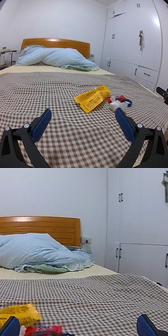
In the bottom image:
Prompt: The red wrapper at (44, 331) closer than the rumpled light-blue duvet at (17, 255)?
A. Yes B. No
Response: A

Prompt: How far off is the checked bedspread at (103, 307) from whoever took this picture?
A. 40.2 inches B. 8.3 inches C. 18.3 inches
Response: C

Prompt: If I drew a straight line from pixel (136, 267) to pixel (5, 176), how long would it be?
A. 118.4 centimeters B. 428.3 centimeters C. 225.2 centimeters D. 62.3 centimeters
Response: C

